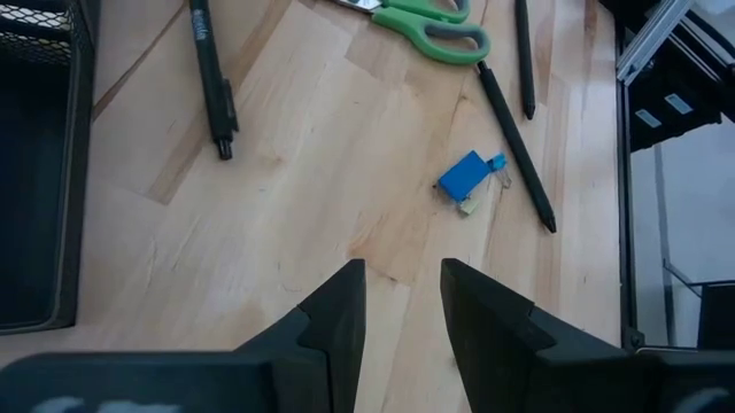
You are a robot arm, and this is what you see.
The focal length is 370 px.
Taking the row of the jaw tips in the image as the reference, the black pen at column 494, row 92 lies above it.
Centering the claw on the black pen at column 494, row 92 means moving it 8.7 centimeters to the right and 4.3 centimeters up.
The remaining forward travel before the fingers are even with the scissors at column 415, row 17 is 20.4 centimeters.
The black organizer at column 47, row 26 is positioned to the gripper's left.
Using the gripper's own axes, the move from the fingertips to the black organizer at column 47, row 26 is 13.7 centimeters to the left, 7.4 centimeters up and 6.3 centimeters forward.
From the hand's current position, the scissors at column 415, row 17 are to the right.
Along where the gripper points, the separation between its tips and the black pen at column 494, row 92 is 21.1 centimeters.
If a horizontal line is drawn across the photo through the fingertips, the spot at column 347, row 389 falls below it.
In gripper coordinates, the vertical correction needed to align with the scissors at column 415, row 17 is 9.5 centimeters up.
